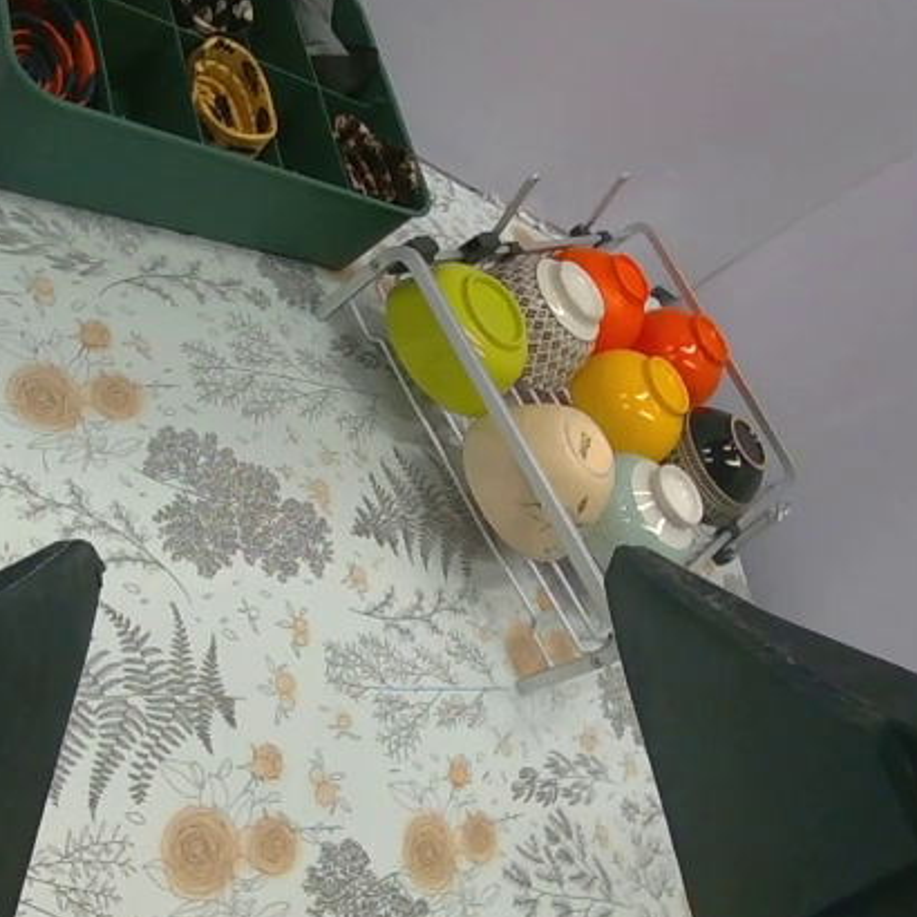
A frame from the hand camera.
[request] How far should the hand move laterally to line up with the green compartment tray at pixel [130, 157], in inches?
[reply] Should be 5 in left.
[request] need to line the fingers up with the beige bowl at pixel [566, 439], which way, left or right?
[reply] I'm going with right.
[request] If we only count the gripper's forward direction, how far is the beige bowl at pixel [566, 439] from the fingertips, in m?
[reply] The beige bowl at pixel [566, 439]: 0.29 m.
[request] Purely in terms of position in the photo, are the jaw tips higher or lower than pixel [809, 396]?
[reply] The jaw tips are lower in the photo.
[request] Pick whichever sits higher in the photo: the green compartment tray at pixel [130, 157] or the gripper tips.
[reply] In the photo, the green compartment tray at pixel [130, 157] appears higher than the gripper tips.
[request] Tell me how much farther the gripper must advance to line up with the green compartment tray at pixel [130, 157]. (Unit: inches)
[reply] 14 in forward.
